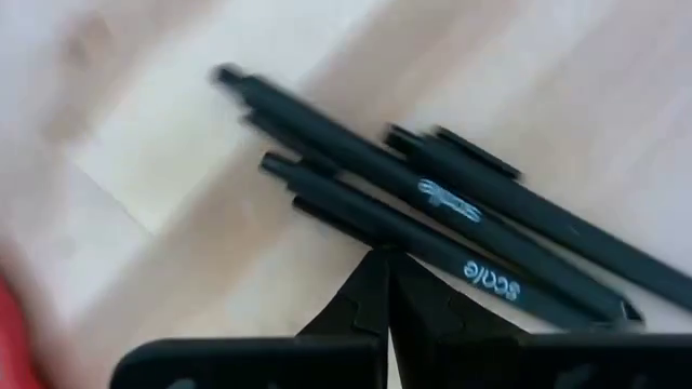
Relative to the camera, the black pen located at (357, 156) sits at a depth of 4 in.
Physically, the black pen located at (357, 156) is about 5 in in length.
